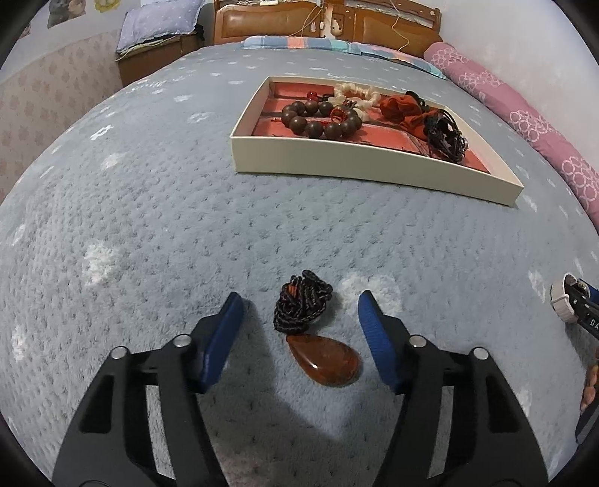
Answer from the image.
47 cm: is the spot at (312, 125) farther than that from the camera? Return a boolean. False
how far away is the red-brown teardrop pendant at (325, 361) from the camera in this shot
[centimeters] The depth at the red-brown teardrop pendant at (325, 361) is 9.4 cm.
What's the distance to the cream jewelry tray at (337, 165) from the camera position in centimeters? In this image, the depth of the cream jewelry tray at (337, 165) is roughly 18.2 cm.
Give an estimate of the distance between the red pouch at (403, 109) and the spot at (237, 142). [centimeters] A straight line from the red pouch at (403, 109) to the spot at (237, 142) would be 22.5 cm long.
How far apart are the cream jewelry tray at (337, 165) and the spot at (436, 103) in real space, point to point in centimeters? The 3D distance between the cream jewelry tray at (337, 165) and the spot at (436, 103) comes to 32.3 cm.
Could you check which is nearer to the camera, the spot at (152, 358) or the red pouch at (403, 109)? Of the spot at (152, 358) and the red pouch at (403, 109), the one in front from the camera's view is the spot at (152, 358).
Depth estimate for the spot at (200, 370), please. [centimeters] The camera sees the spot at (200, 370) at a depth of 6.1 cm.
